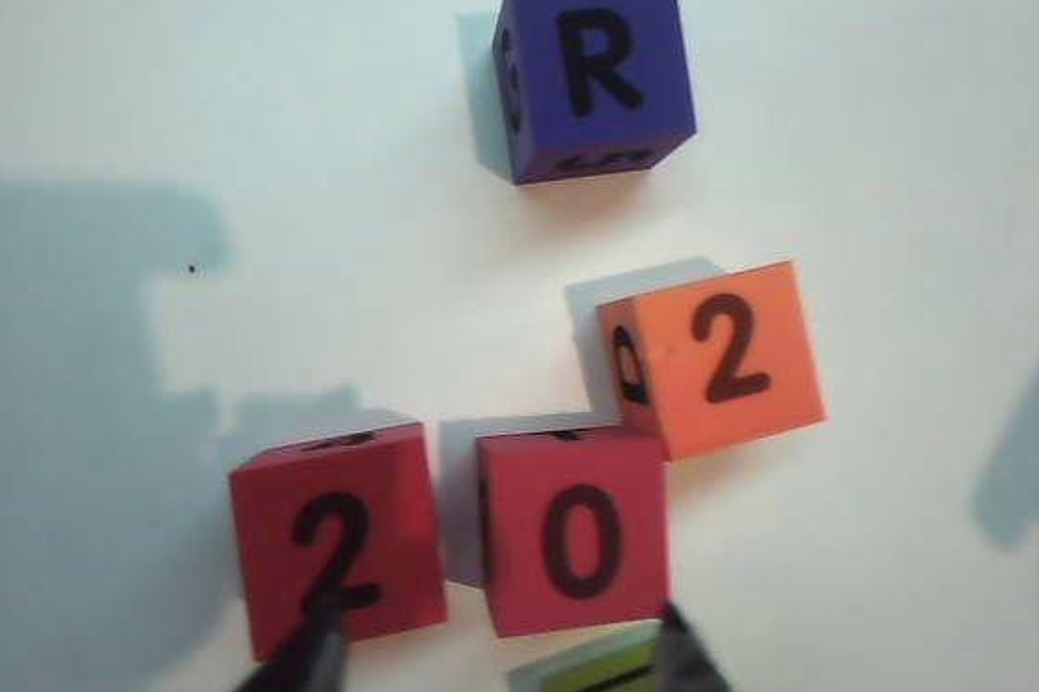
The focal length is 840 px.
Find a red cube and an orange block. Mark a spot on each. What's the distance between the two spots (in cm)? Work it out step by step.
Red cube: pixel (334, 517), depth ≈ 22.6 cm
Orange block: pixel (711, 362), depth ≈ 24.9 cm
Gap in the image plane ≈ 11.1 cm
Depth gap = 24.9 - 22.6 = 2.3 cm
Distance = √(gap in the image plane² + depth gap²) = √(11.1² + 2.3²) = 11.3 cm
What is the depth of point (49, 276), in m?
0.262
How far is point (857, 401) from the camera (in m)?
0.313
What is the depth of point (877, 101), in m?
0.321
